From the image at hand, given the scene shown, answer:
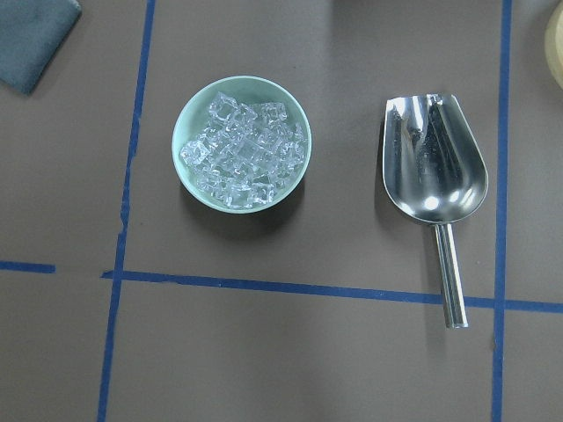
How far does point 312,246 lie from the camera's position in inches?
17.00

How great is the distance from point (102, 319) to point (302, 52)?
366 mm

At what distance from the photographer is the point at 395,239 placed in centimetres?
42.7

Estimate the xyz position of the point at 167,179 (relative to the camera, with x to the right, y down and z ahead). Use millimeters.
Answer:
(-127, -33, 451)

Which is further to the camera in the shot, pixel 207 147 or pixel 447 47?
pixel 447 47

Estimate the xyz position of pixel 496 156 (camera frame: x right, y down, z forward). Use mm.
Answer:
(226, -57, 429)

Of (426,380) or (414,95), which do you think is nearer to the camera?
(426,380)

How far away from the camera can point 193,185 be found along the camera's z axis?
1.315 ft

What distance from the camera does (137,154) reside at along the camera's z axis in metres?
0.456

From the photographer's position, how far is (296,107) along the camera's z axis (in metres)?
0.395

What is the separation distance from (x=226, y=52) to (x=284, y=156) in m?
0.153

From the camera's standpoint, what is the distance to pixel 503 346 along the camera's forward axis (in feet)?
1.338

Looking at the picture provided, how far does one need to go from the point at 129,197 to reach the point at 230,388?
0.762ft

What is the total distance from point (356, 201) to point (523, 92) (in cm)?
21.4

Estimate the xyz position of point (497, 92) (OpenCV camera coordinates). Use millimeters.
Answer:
(231, -126, 436)

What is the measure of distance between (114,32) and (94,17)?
32mm

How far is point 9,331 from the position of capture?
0.444 m

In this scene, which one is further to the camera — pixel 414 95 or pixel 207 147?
pixel 414 95

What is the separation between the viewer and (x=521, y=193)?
0.423 metres

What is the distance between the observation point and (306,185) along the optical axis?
1.441 feet

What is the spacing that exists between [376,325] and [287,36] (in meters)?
0.331
